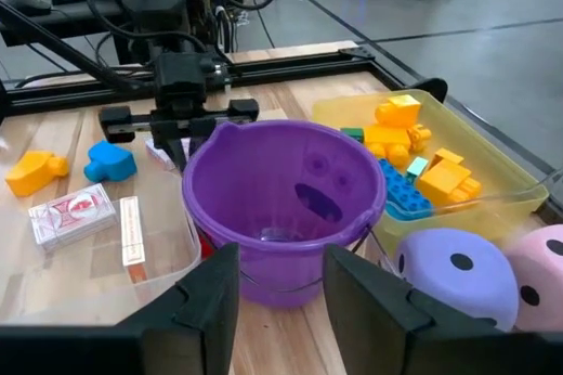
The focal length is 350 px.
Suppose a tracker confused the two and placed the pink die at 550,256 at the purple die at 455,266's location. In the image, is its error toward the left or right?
Left.
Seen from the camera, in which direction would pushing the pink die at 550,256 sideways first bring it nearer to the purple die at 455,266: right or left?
Left.
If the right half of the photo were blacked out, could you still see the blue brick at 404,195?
No.
